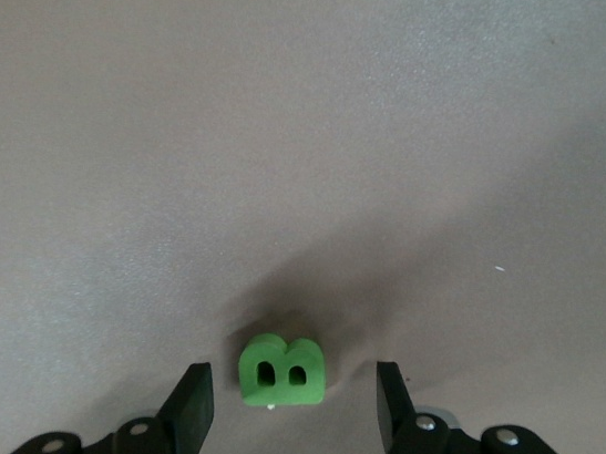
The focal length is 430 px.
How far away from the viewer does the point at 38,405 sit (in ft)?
0.593

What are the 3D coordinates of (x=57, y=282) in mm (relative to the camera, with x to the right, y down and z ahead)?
(-96, 22, 171)

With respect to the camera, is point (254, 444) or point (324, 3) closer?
point (324, 3)

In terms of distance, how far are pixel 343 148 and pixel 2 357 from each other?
161 mm

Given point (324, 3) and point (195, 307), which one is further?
point (195, 307)

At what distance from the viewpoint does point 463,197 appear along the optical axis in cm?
15.0

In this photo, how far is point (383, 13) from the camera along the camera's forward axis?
144 millimetres

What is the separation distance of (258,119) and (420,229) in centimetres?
7.0

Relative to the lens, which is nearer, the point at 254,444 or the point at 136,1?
the point at 136,1

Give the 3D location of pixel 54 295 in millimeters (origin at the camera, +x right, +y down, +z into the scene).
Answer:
(-98, 27, 172)

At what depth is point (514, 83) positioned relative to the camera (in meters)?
0.143

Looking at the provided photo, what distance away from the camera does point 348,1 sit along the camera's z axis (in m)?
0.145

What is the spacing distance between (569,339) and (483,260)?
44mm

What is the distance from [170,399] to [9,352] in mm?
92

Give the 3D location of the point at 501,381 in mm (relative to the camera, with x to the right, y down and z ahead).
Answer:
(75, 59, 159)

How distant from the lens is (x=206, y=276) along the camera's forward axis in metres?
0.165

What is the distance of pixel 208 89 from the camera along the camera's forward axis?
154mm

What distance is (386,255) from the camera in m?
0.156

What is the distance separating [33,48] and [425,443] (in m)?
0.183

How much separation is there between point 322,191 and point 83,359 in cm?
11.8

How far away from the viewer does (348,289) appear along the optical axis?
160mm
